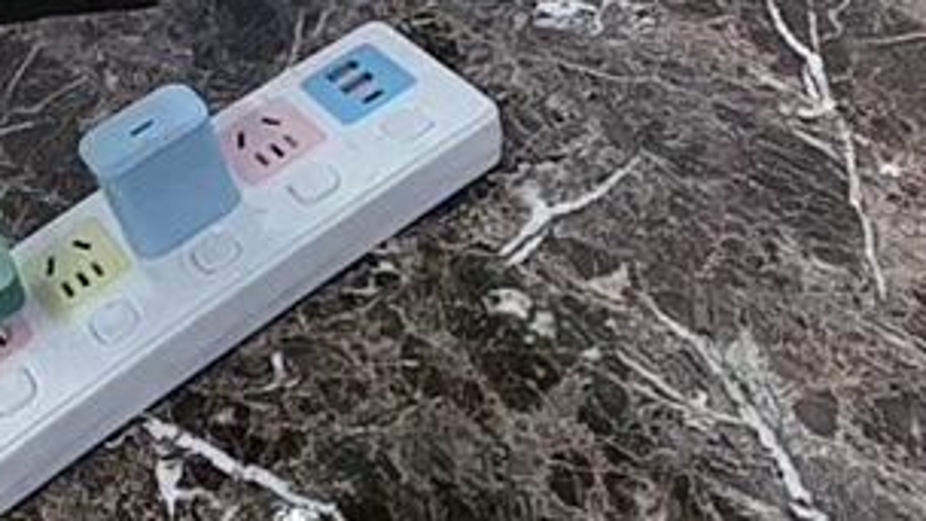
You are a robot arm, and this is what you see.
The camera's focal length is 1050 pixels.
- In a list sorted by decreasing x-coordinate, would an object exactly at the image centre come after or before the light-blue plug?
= before
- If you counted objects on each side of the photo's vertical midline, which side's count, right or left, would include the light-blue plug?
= left
